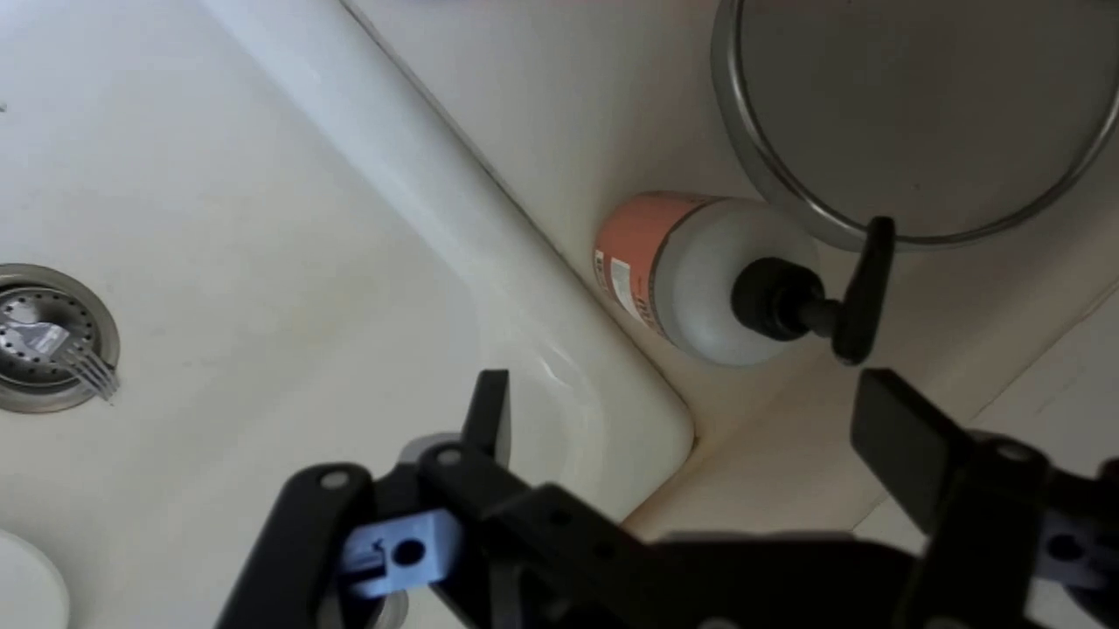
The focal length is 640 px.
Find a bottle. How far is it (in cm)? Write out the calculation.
Position in the image: (705, 259)
Endpoints: (728, 365), (750, 200)
Apparent size = √((750 - 728)² + (365 - 200)²) = 166 px
True size ≈ 6.4 cm
Distance = focal length · true size / apparent size = 640 · 6.4 / 166 = 24.7 cm
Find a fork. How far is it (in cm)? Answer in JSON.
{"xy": [48, 339], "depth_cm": 47.4}
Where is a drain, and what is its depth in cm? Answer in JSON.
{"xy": [45, 295], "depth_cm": 46.6}
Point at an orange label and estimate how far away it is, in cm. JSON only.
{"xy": [647, 217], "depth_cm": 28.9}
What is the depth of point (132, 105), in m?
0.445
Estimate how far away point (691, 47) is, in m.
0.335
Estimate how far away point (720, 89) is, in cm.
31.7
